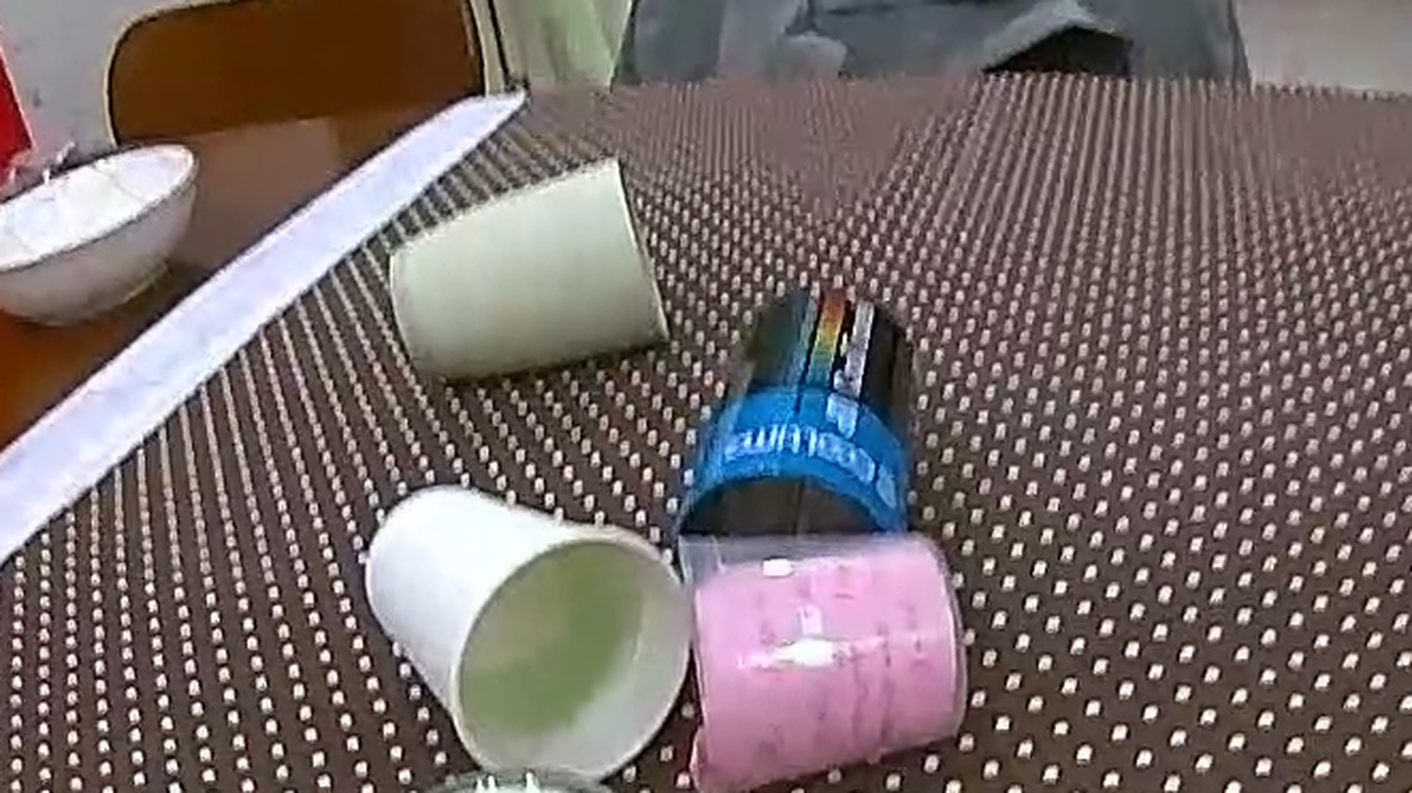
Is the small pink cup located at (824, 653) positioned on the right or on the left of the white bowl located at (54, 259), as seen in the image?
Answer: right
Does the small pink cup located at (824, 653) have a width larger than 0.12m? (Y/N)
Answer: N
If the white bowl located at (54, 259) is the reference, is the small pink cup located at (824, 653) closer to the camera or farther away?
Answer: closer
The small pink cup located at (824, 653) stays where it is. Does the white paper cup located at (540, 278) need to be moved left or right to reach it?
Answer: right
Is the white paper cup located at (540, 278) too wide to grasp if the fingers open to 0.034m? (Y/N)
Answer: Y
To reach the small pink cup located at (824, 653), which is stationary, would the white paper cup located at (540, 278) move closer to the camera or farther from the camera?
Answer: closer
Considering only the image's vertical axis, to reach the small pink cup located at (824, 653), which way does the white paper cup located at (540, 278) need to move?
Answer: down
